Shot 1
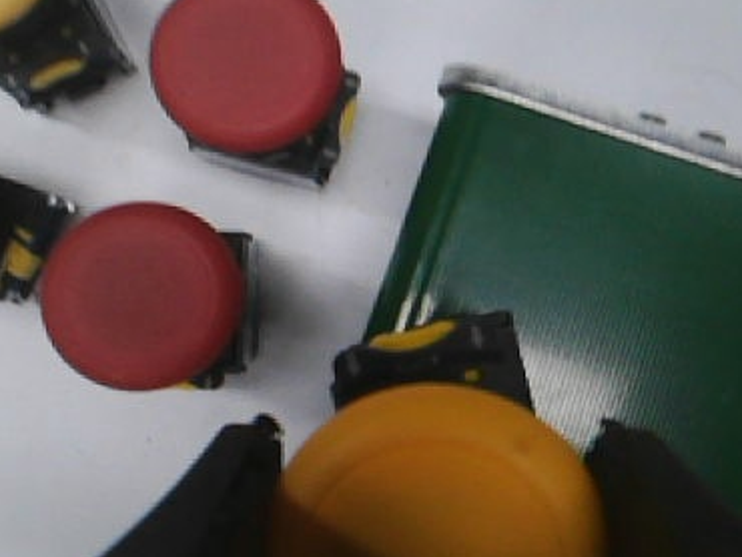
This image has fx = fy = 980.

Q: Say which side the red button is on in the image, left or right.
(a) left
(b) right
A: (a) left
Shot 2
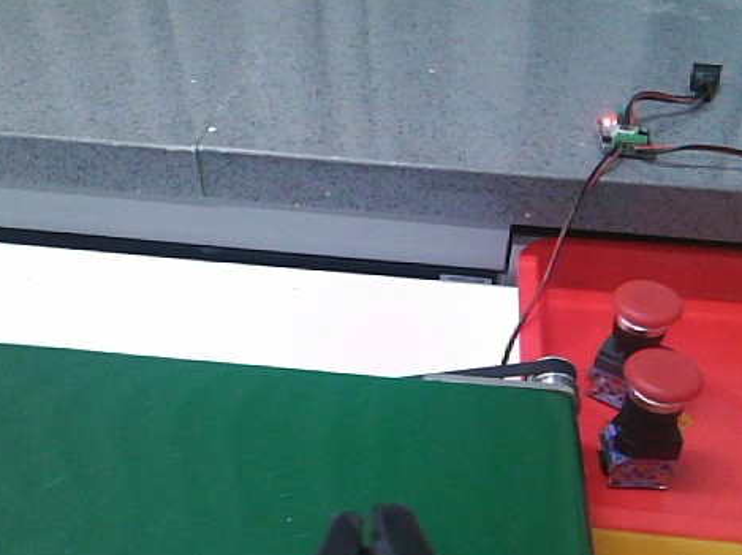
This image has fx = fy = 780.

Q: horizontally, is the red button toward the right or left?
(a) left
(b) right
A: (b) right
